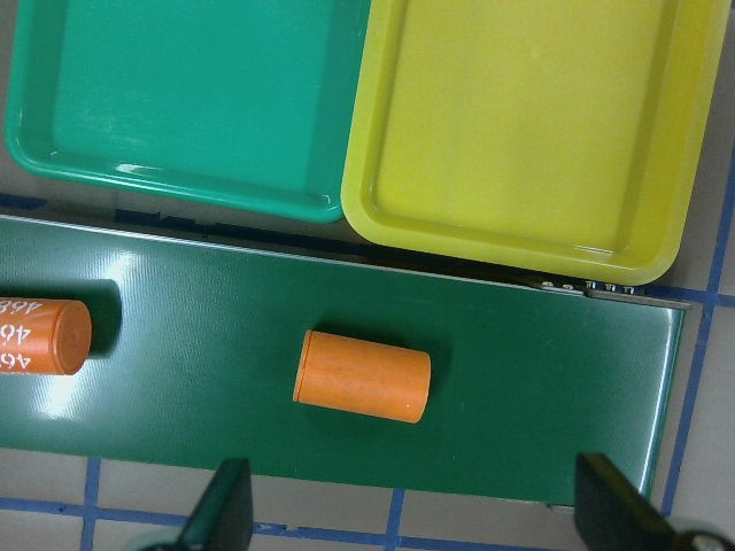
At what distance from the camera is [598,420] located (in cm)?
37.5

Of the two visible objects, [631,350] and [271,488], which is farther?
[271,488]

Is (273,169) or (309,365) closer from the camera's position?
(309,365)

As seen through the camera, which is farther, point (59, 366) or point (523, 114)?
point (523, 114)

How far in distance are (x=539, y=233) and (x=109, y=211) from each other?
33.1cm

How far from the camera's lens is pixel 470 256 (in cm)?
39.8

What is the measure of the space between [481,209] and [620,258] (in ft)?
0.38

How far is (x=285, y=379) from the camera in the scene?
36.0cm

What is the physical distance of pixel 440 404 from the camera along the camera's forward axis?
1.208 feet

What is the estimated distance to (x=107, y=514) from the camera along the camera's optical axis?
0.43 metres

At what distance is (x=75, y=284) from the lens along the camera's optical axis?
342 millimetres

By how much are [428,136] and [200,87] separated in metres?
0.17

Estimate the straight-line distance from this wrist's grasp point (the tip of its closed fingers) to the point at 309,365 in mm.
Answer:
178

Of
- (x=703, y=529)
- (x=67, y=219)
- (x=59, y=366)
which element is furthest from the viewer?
(x=703, y=529)

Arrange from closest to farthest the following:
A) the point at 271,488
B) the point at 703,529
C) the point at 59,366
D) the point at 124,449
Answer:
the point at 59,366, the point at 124,449, the point at 271,488, the point at 703,529

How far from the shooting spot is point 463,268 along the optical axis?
42.3cm

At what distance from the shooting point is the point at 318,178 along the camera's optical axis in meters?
0.41

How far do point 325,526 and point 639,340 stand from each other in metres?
0.28

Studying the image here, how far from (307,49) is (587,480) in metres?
0.36

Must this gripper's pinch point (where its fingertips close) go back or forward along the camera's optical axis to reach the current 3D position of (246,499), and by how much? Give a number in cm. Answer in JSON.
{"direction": "back", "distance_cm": 2.0}

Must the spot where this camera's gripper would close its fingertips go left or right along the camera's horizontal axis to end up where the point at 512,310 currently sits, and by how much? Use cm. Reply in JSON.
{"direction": "right", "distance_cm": 8.5}

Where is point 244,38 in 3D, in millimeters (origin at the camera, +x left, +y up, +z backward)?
(93, 175, -393)

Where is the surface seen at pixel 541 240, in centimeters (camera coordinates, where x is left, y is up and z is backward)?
(-13.7, 2.8, -42.6)

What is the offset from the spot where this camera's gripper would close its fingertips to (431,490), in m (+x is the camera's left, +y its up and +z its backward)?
(-0.031, -0.093, -0.214)

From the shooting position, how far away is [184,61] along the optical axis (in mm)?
392

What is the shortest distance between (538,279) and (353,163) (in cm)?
16.9

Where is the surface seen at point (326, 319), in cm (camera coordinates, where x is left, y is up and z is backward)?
(2.9, -2.9, -35.7)
